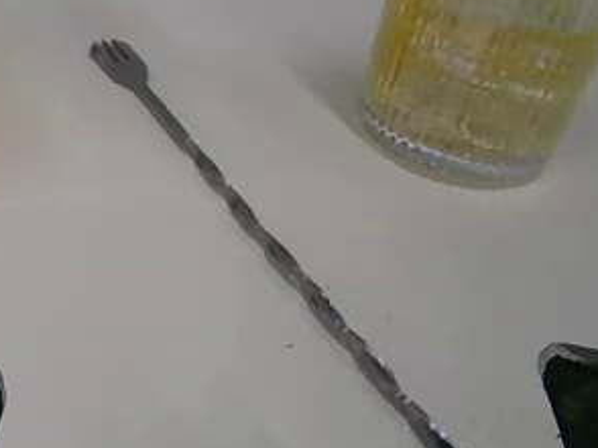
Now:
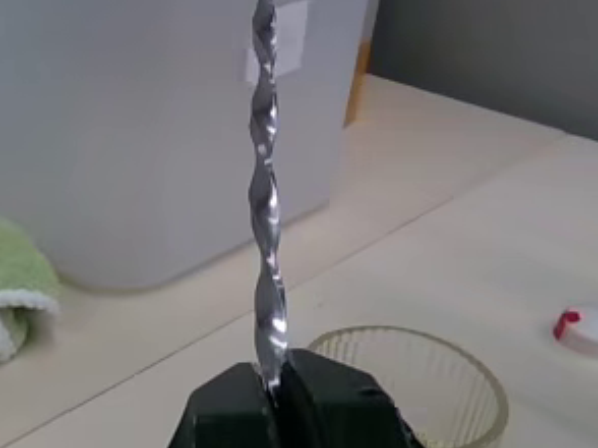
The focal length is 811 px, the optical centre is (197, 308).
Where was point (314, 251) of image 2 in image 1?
out of view
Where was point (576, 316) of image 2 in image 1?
out of view
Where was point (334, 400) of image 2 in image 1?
on the gripper
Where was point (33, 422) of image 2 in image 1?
out of view
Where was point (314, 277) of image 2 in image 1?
out of view
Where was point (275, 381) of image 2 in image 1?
on the gripper
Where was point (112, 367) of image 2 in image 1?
out of view
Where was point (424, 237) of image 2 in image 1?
out of view
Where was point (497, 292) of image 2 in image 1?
out of view
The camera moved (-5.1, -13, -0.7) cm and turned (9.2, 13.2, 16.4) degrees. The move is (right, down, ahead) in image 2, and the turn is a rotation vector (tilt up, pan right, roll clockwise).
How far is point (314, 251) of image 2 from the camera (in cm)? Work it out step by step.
Match in image 1: out of view, so can't triangulate
Estimated depth ~ 52.5 cm
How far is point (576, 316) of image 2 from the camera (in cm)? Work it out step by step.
Match in image 1: out of view, so can't triangulate
Estimated depth ~ 44.8 cm
